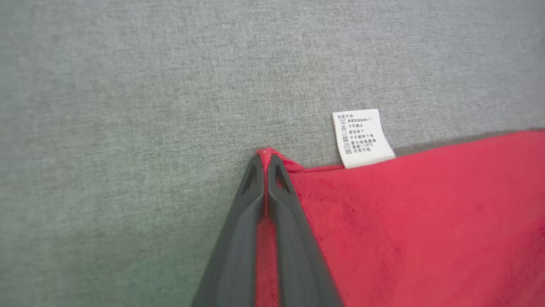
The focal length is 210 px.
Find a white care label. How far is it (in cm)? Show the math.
Pixel: (361, 138)
Edge pixels: (357, 110), (369, 164)
Size in the image = sqrt((369 - 357)^2 + (164 - 110)^2) = 55 px
Actual size: about 2.9 cm
Distance from the camera = focal length * actual size / size in the image = 210 * 2.9 / 55 = 11.1 cm
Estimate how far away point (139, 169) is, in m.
0.090
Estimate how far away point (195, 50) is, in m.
0.100
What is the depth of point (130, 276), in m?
0.086
